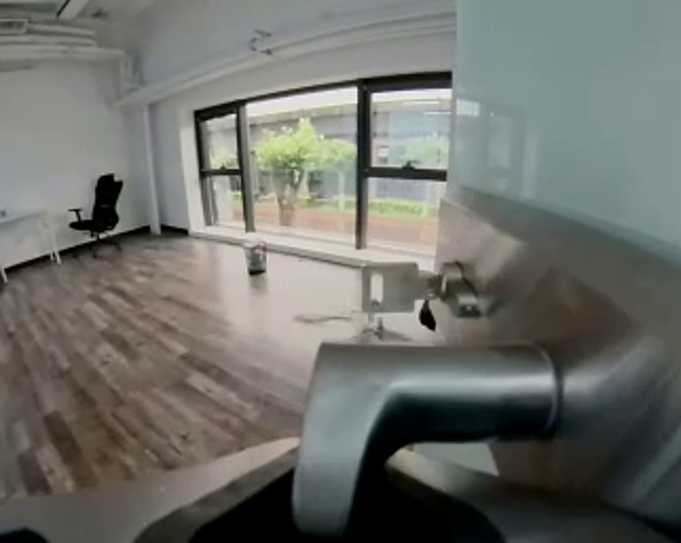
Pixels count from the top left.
The spot at pixel x=47, y=104 — depth? Say it as you would aloud.
=> Three hundred twenty-nine centimetres.
distance from camera to the spot at pixel x=301, y=75? Say it as you would aloud.
=> Three hundred five centimetres.
What's the distance between the spot at pixel x=136, y=144 and the spot at pixel x=163, y=370? Say it as you would aloud.
=> Four hundred sixty-two centimetres.
Calculate the distance from the spot at pixel x=170, y=41 to the spot at pixel x=140, y=28. Say it as you would aloud.
=> Ninety-eight centimetres.
How far is the spot at pixel x=301, y=75 away from the spot at pixel x=43, y=206? Say it as you would aloud.
=> Four hundred two centimetres.
ok so the spot at pixel x=170, y=41 and the spot at pixel x=163, y=370, which one is further away from the camera in this shot
=> The spot at pixel x=170, y=41.
distance camera the spot at pixel x=136, y=144
Say it as you would aloud.
=> Four hundred fifty-four centimetres.
